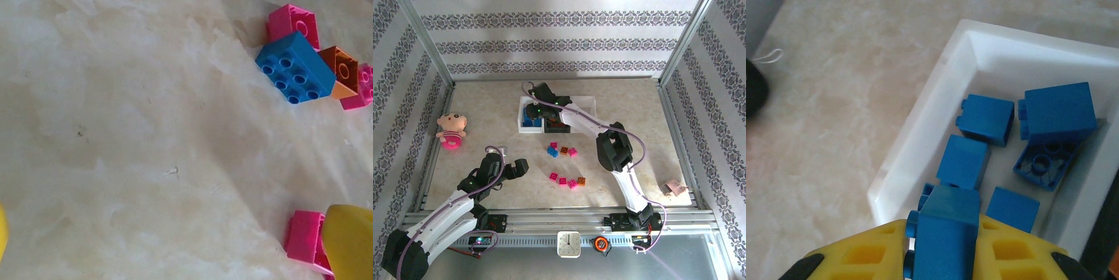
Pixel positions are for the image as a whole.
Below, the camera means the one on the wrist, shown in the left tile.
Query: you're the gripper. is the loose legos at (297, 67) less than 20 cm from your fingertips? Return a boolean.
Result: true
